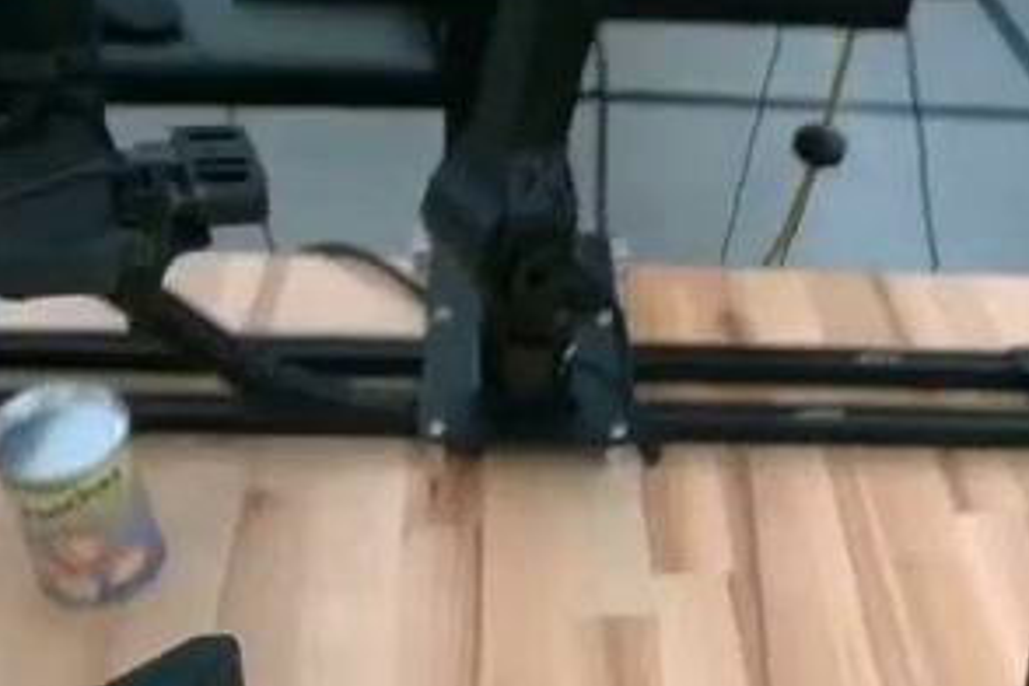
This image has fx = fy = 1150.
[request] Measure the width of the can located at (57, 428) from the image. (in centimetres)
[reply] I'd estimate 5.6 cm.
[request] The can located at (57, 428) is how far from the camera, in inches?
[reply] Close to 21.8 in.
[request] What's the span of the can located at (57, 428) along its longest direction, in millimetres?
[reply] 117 mm, roughly.
